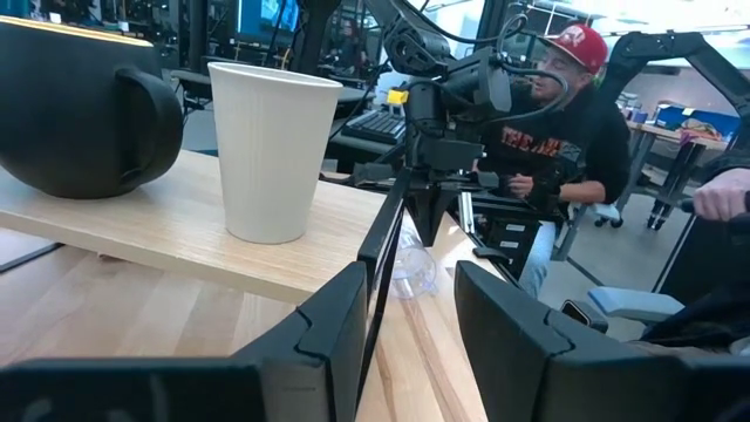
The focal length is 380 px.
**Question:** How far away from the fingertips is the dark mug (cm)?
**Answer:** about 22.8 cm

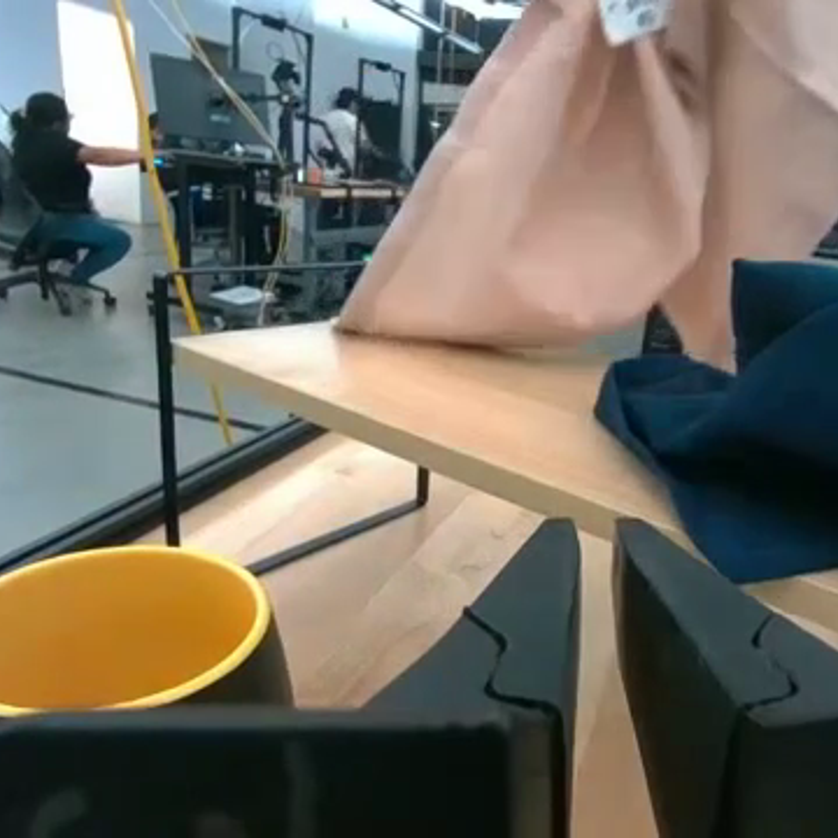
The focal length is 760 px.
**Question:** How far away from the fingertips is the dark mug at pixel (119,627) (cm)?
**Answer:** about 20.8 cm

